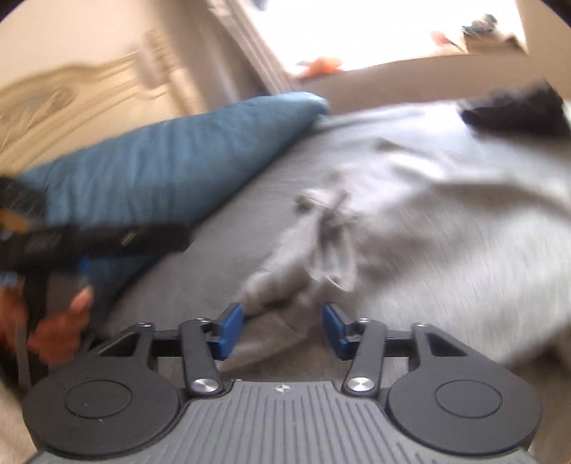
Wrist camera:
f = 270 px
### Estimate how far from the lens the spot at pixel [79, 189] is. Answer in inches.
Around 15.1 inches.

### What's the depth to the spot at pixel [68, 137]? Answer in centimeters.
Around 65.3 centimeters.

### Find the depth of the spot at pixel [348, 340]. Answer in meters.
Around 0.090 meters.

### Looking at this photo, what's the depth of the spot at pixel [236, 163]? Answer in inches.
Around 21.2 inches.

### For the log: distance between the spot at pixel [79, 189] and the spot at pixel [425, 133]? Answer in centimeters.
Around 70.5 centimeters.

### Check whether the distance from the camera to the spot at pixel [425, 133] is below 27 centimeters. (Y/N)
N.

